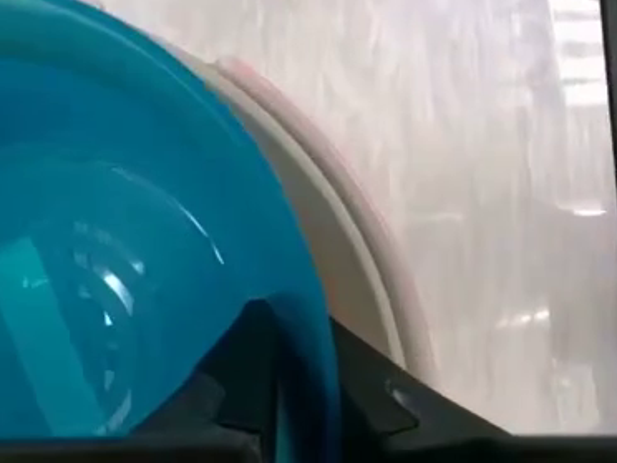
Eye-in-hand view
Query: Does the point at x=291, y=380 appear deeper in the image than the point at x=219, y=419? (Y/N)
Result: Y
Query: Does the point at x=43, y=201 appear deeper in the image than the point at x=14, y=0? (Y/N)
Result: Y
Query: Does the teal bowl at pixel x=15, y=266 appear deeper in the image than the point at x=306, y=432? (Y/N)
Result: Y
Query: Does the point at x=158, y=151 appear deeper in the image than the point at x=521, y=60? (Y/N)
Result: N
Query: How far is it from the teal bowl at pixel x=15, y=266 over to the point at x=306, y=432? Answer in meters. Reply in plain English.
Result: The straight-line distance between the teal bowl at pixel x=15, y=266 and the point at x=306, y=432 is 0.07 metres.
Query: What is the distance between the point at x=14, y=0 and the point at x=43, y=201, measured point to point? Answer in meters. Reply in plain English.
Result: The vector from the point at x=14, y=0 to the point at x=43, y=201 has a length of 0.04 metres.
